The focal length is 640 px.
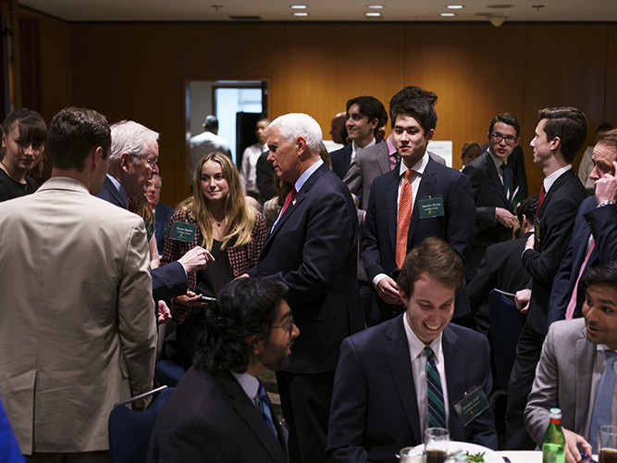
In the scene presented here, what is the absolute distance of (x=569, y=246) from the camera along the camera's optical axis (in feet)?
9.27

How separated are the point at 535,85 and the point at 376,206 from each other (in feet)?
22.5

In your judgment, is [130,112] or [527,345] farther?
[130,112]

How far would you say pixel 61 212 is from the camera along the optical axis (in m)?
1.82

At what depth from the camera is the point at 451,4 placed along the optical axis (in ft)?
25.1

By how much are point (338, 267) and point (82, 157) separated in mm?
1152

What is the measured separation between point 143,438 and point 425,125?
6.99 ft

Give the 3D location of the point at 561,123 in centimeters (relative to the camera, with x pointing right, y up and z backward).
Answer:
(118, 50, -300)

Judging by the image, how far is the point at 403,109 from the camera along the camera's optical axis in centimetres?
331

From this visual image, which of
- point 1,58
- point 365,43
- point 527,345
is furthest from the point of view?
point 365,43

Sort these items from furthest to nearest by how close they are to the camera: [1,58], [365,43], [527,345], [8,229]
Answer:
[365,43], [1,58], [527,345], [8,229]

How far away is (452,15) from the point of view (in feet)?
28.0

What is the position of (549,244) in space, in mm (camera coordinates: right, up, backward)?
(1090, -57, -2915)

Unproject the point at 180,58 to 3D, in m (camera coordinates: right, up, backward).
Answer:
(-1.87, 2.52, -9.29)

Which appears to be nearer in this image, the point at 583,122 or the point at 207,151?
the point at 583,122

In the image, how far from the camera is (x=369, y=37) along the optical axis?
29.8 ft

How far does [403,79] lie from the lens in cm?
916

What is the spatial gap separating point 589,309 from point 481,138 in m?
7.52

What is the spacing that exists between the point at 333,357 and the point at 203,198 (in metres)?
1.26

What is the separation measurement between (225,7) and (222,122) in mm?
5096

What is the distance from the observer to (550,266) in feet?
9.41

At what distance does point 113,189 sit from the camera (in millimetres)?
2384
